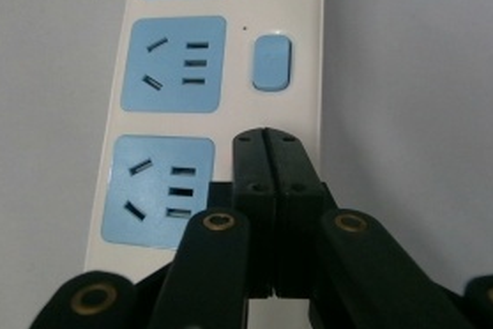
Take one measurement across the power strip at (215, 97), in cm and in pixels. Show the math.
Actual span ≈ 6.9 cm
Endpoints: (114, 82), (318, 114)
Span in the image = √((318 − 114)² + (114 − 82)²) = 206 px
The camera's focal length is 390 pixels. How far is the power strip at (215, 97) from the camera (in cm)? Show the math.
Depth = focal length × actual span ÷ span in the image = 390 × 6.9 ÷ 206 = 13.1 cm
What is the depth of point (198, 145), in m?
0.119
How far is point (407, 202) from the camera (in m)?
0.130
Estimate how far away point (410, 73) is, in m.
0.140
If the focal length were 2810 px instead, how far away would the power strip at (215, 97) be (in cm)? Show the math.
Depth = focal length × actual span ÷ span in the image = 2810 × 6.9 ÷ 206 = 94.1 cm
